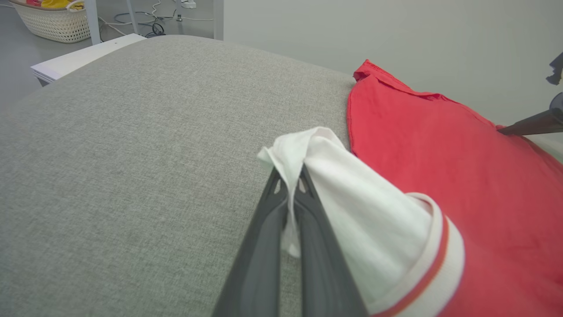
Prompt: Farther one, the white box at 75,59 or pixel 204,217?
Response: the white box at 75,59

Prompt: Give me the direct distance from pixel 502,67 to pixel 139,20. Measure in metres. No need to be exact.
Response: The distance is about 1.68 m.

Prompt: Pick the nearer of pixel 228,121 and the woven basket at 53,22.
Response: Going with pixel 228,121.

